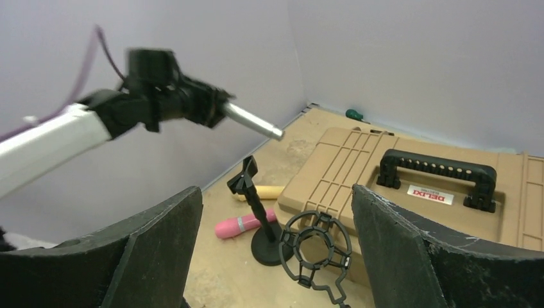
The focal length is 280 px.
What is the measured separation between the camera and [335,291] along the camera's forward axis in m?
0.53

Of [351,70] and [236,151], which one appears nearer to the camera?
[351,70]

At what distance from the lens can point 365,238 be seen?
0.12 metres

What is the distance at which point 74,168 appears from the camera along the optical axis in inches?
25.76

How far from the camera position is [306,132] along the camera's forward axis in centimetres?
93.6

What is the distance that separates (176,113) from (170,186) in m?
0.43

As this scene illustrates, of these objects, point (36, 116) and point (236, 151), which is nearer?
point (36, 116)

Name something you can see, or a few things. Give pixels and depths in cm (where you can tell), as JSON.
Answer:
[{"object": "held microphone", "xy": [253, 122], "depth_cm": 57.5}, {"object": "empty mount", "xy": [317, 247]}]

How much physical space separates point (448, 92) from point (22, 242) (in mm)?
866

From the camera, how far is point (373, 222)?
0.11 metres

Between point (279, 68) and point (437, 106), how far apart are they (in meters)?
0.51

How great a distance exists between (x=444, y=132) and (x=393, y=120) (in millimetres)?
148

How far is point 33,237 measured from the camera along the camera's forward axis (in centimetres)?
65.2

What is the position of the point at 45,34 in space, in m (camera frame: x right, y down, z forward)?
(-0.455, -0.243, 0.540)

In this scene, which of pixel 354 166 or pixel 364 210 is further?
pixel 354 166

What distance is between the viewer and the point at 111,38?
24.13 inches

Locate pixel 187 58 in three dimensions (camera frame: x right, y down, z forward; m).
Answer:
(-0.239, -0.267, 0.741)

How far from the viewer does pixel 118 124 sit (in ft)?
1.31
